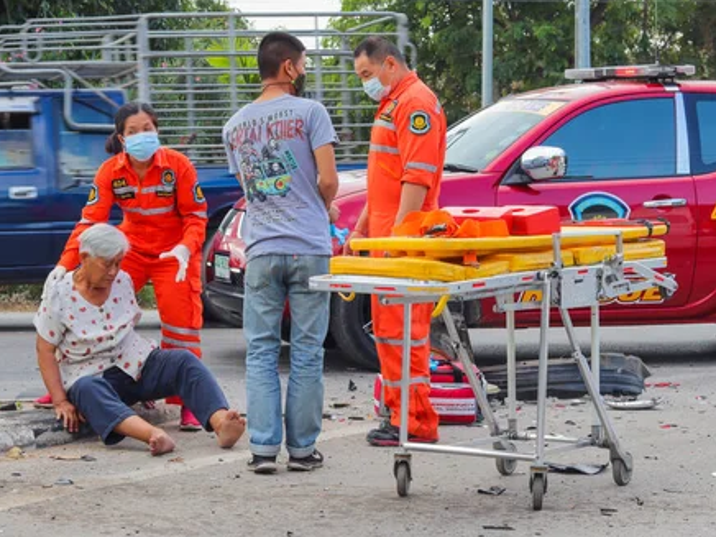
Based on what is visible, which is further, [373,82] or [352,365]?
[352,365]

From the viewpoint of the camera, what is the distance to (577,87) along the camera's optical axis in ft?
33.4

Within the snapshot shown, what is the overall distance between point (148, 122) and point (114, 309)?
104 centimetres

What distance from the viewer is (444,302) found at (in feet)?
19.2

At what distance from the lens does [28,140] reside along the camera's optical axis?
12.5 m

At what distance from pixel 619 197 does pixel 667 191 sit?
12.7 inches

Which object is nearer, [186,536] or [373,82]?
[186,536]

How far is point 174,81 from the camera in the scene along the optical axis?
13.5m

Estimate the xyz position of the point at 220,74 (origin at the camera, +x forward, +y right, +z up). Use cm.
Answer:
(1355, -120, 169)

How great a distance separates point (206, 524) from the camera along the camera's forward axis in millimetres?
5773

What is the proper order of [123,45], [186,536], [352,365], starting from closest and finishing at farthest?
[186,536] → [352,365] → [123,45]

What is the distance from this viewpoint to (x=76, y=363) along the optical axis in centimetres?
741

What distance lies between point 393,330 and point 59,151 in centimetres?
611

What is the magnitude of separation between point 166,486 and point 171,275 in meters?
1.61

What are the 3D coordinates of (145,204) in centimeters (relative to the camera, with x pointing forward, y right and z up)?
(783, -107, 32)

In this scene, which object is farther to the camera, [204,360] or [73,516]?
[204,360]

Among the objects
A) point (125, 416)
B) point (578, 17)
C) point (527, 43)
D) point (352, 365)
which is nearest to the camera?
point (125, 416)

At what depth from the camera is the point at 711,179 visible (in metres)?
9.91

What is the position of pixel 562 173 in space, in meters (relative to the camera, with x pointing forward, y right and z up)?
(8.97, 1.18, 0.55)

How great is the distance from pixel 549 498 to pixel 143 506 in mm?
1607

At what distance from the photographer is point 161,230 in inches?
311

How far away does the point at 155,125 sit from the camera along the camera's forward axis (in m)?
7.93

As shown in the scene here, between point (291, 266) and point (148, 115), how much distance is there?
155 cm
